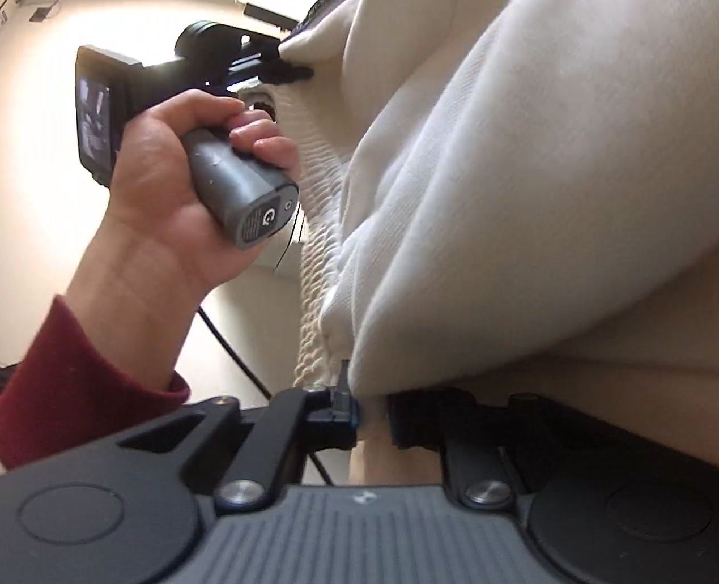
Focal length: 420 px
> I'm checking: the spot at column 428, row 367 further than 20 centimetres from the camera? Format: JSON
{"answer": false}
> Report the depth value at the spot at column 288, row 261. Give it in centimeters. Format: JSON
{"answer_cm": 123.2}
> Find the depth of the spot at column 20, row 226. Give it in centimeters. Format: JSON
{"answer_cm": 111.5}
> how much further is the spot at column 263, row 368 than the spot at column 541, row 457 from the cam
Give it in centimeters. Format: JSON
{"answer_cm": 126.7}
> How far away does the spot at column 66, row 180 sit from the point where this was shot? Give it in centimeters. Format: JSON
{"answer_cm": 119.5}
> Can you tell how far the spot at column 123, row 498 is from the camera? Give it in centimeters. Format: JSON
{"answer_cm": 5.1}
